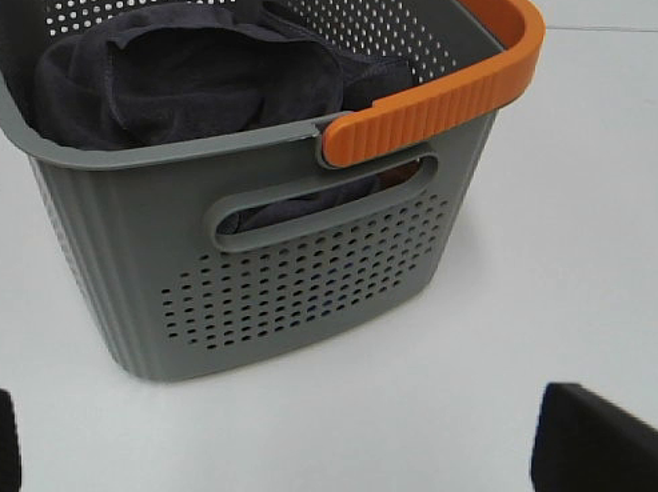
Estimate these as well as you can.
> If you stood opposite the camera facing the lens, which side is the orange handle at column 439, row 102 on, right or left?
Left.
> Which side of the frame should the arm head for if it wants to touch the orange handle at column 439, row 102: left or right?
Right.
